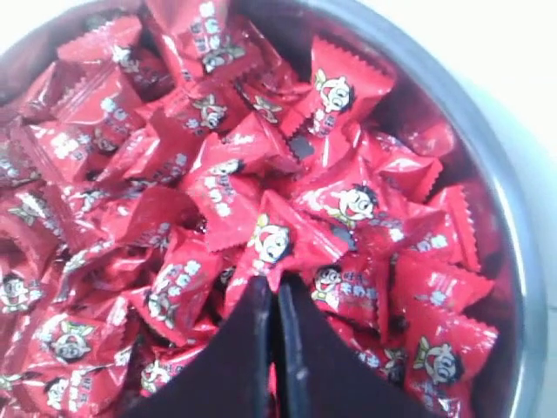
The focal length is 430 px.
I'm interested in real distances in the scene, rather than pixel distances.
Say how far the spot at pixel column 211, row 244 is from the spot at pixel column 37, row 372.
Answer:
9.6 centimetres
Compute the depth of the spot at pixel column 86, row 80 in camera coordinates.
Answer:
15.4 centimetres
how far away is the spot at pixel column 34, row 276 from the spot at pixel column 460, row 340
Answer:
15.9 centimetres
